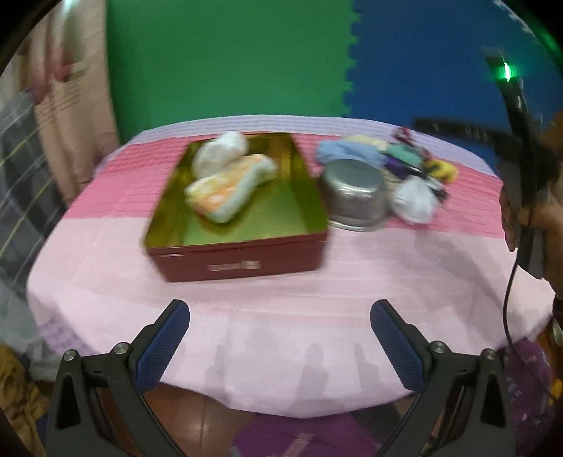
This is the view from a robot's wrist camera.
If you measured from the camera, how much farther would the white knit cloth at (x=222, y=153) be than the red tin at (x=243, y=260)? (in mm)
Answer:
Close to 86 mm.
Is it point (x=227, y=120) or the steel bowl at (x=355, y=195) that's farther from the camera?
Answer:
It would be point (x=227, y=120).
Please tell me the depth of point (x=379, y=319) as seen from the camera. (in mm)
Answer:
94 mm from the camera.
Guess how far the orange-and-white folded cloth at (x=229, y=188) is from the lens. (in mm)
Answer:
Roughly 261 mm.
